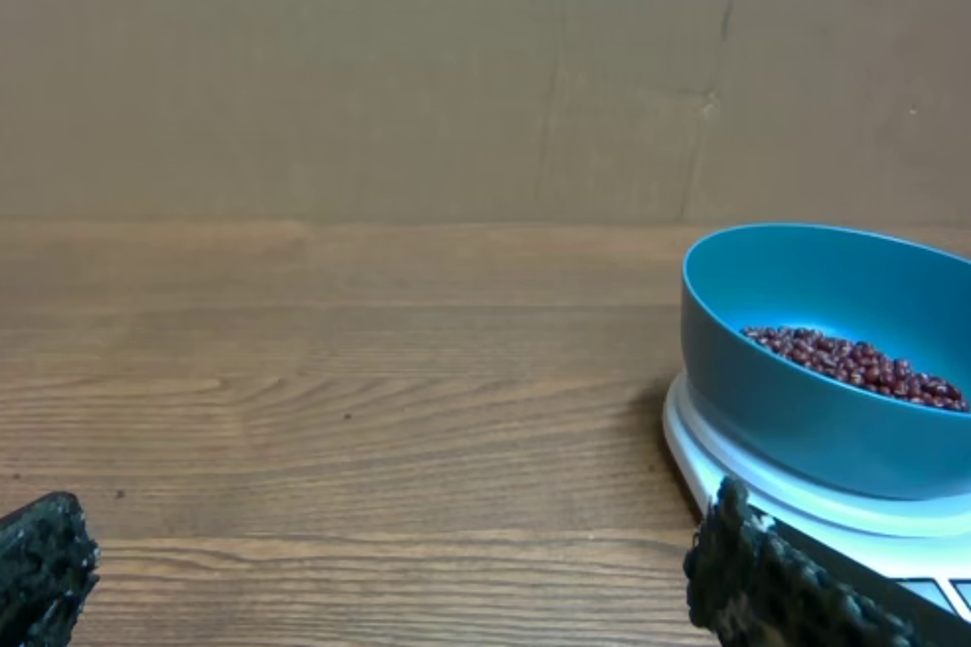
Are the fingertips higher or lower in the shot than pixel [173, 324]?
lower
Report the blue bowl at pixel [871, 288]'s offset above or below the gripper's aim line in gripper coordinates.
0.077 metres down
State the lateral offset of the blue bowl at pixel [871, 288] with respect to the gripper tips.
0.260 metres to the right
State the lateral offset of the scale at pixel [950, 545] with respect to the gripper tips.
0.233 metres to the right
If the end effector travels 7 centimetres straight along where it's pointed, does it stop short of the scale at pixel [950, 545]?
yes
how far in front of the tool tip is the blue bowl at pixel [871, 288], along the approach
0.254 metres
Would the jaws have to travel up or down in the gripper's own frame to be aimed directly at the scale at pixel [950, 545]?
down
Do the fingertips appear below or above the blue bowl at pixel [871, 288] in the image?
below
